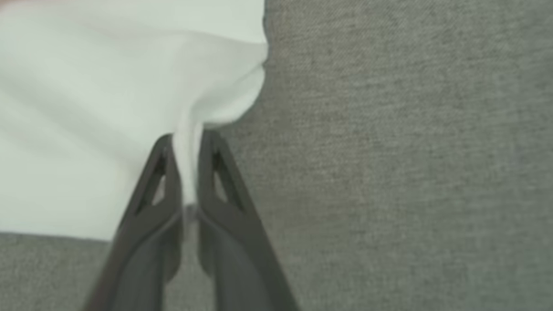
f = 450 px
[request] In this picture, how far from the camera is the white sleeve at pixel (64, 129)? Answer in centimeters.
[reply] 14.2 centimeters
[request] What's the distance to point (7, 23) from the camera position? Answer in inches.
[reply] 5.7 inches
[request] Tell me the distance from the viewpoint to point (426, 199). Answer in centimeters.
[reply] 14.6 centimeters
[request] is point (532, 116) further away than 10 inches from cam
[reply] no
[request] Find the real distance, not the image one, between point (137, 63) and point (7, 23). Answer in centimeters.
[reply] 5.5 centimeters
